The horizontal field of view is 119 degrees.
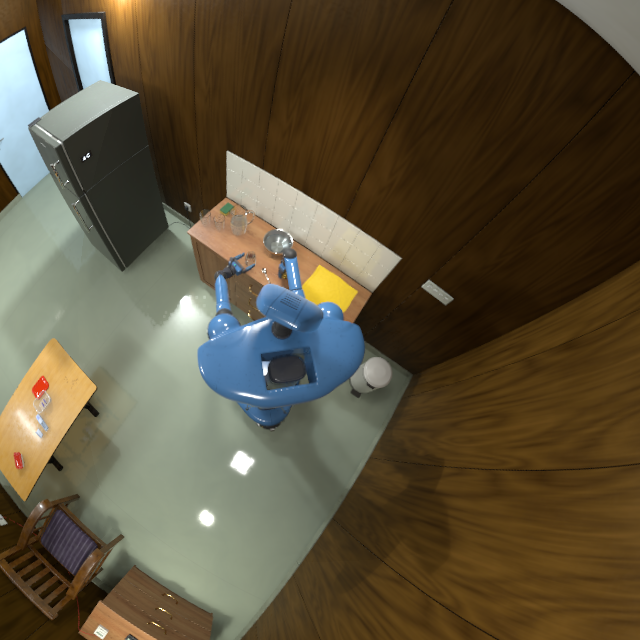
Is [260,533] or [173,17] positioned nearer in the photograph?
[173,17]

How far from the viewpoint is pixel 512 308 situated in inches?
57.92

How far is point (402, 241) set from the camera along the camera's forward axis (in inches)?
62.83

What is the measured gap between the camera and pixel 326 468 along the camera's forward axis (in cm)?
235.5

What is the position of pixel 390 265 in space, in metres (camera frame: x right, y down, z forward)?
(0.422, -0.326, 1.790)

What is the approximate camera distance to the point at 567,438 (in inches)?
31.14

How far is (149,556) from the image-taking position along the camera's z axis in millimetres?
1718

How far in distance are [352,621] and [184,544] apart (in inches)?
61.25

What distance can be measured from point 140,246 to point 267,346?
221.4 centimetres

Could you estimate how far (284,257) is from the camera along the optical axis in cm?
174.2

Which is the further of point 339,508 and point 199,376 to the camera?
point 199,376

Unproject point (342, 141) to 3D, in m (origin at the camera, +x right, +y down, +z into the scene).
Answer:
(0.106, -0.844, 1.285)

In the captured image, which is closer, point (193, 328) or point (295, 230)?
point (295, 230)

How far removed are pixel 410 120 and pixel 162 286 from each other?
2.445 metres

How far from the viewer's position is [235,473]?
7.147 ft

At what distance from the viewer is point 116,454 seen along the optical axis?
1.975m

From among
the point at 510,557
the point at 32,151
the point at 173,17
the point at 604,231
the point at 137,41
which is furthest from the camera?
the point at 32,151

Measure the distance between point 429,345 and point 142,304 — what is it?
2.475 m

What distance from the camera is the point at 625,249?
0.804 metres

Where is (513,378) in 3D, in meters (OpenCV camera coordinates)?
(0.983, 0.297, 1.331)

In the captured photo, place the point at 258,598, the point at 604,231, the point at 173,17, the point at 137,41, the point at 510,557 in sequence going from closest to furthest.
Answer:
the point at 510,557
the point at 604,231
the point at 173,17
the point at 137,41
the point at 258,598

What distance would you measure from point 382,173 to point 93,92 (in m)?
2.100

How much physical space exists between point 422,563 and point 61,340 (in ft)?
10.482
